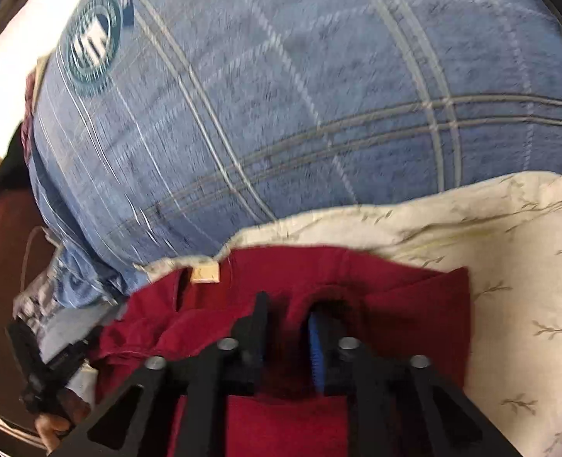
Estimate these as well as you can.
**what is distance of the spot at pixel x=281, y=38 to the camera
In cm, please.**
11.3 centimetres

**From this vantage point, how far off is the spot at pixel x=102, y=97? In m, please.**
0.169 metres

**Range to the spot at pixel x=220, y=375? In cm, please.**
6.3 centimetres

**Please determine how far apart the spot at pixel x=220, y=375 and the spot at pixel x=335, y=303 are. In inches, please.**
2.5 inches

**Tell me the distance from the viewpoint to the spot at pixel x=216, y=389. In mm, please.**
55 millimetres

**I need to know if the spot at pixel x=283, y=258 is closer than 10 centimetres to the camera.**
no

